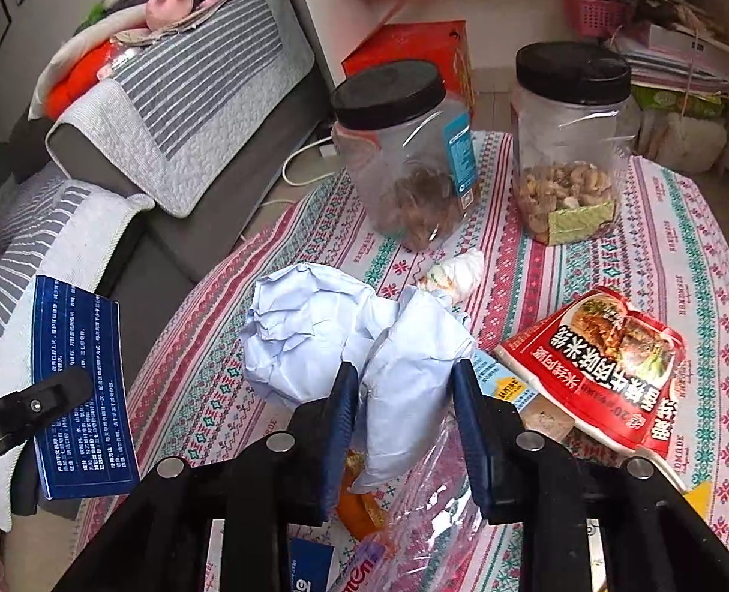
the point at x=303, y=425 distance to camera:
3.5 in
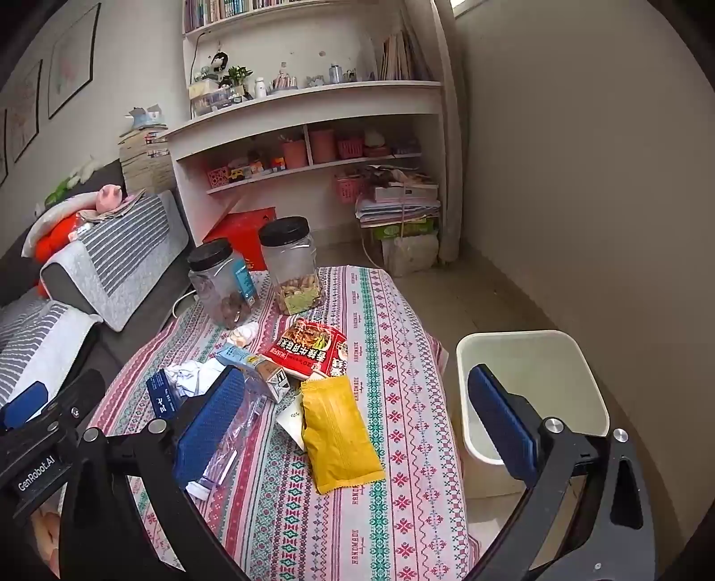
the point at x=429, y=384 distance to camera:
14.0 in
